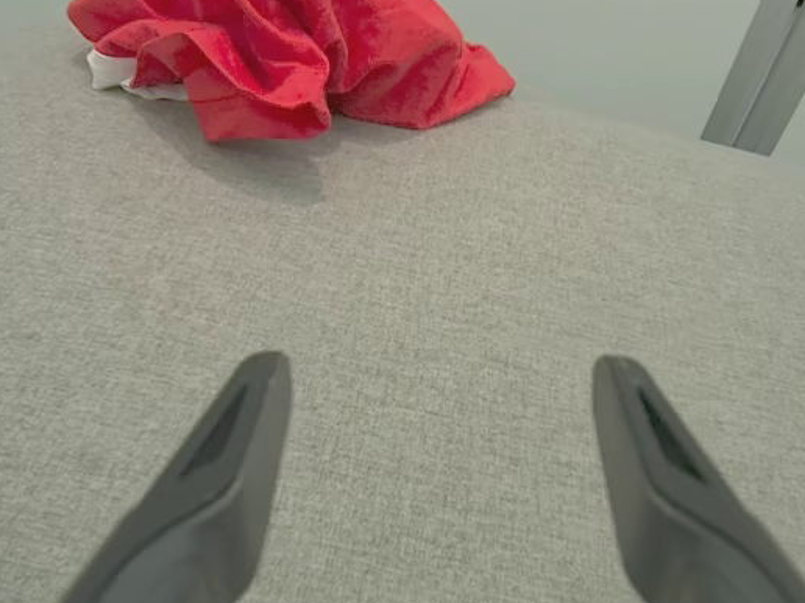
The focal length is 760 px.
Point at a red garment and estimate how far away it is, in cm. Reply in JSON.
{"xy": [289, 22], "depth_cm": 29.7}
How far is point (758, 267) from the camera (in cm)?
32.5
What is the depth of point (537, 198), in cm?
34.0
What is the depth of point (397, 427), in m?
0.227
